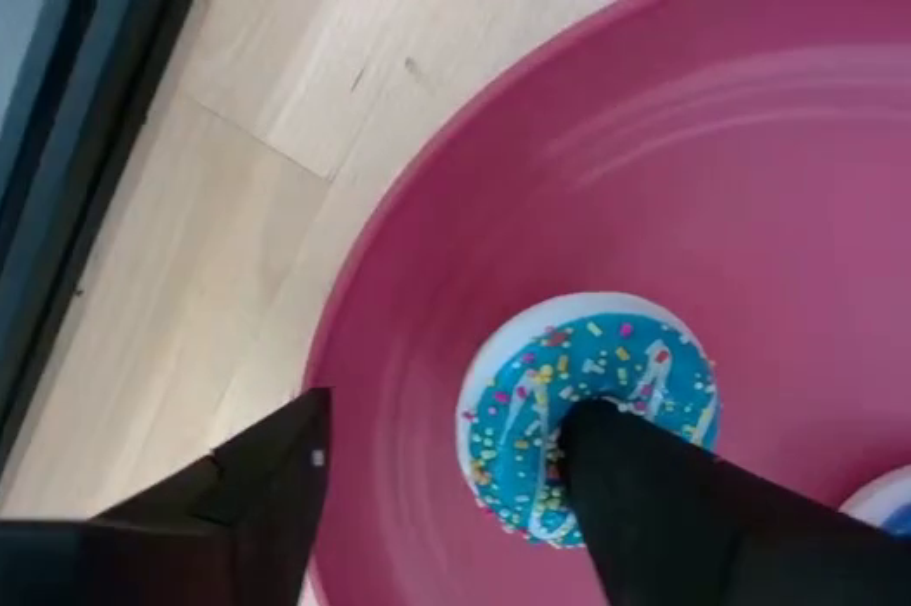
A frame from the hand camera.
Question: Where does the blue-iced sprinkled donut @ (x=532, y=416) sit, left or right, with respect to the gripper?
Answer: right

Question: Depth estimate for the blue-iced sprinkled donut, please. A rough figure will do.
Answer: 4 in

